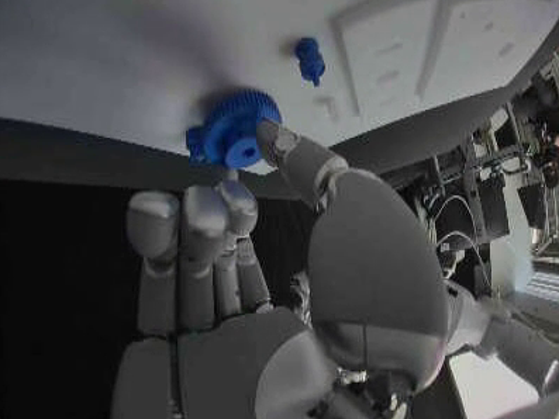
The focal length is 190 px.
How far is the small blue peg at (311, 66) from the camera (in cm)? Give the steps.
Real span ~ 2.3 cm
Opposite edges: (302, 39), (319, 85)
Span in the image = sqrt((319 - 302)**2 + (85 - 39)**2) = 49 px
Depth = focal length * real span / span in the image = 190 * 2.3 / 49 = 8.9 cm
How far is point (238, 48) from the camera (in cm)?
8.7
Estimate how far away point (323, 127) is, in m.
0.192
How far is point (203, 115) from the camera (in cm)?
13.2
